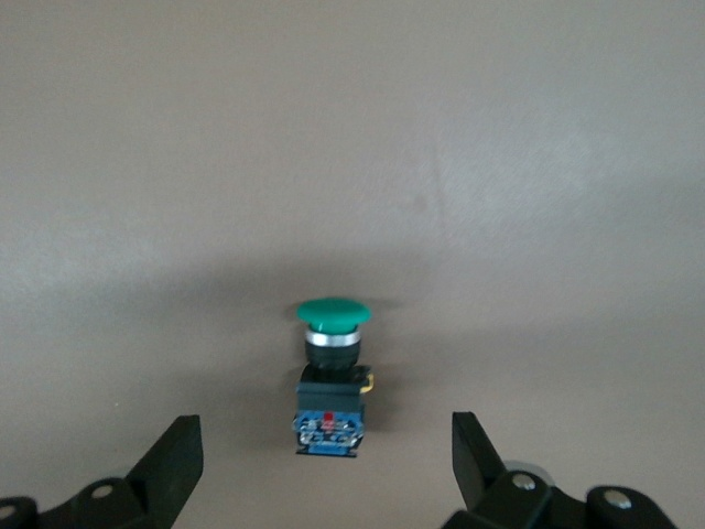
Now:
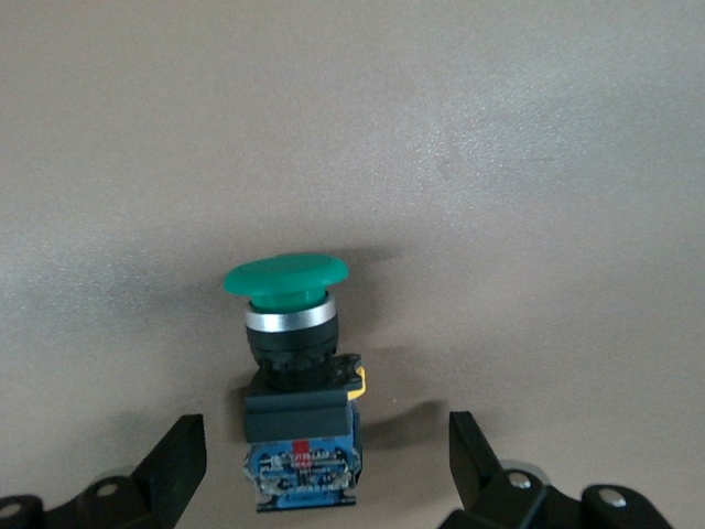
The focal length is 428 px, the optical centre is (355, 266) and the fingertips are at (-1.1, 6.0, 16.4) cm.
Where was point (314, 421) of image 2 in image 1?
[338, 402]
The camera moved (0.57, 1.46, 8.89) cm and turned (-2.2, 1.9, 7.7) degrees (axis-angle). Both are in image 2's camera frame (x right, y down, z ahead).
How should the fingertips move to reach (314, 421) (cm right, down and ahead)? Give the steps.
In image 1: (338, 402)
Lens distortion: small
Corrected for the turn = (338, 402) rotated by (2.2, -1.9, -7.7) degrees = (341, 386)
Shift in y = 386 - 421 = -35 px
Pixels from centre = 386 - 266 = 120 px
Depth = (focal length * move down - pixels from centre * move ahead) / shift = (428 * 1.46 - 120 * 8.89) / (-35) = (624.88 - 1066.8) / (-35) = -441.92 / (-35) = 12.6 cm
Right of the camera = (x - centre x) * depth / focal length = (314 - 355) * 12.6 / 428 = -1.2 cm
Down from the camera = (y - centre y) * depth / focal length = (421 - 266) * 12.6 / 428 = 4.6 cm
From the fingertips = (right, down, depth) - fingertips = (-1.2, 4.6, 12.6) - (-1.1, 6.0, 16.4) = (-0.1, -1.4, -3.8) cm
Is that point where the fingertips would close? maybe
